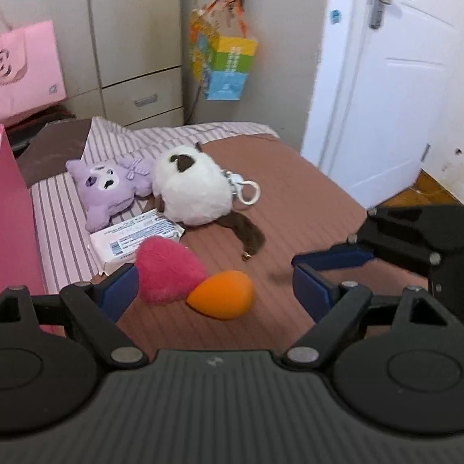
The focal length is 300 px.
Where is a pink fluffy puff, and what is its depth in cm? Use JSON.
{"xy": [170, 272], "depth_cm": 23.1}
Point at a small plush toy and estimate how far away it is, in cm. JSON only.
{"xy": [108, 187], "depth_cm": 30.1}
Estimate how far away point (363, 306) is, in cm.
8.3
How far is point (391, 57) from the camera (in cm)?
68.3
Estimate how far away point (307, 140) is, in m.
0.737
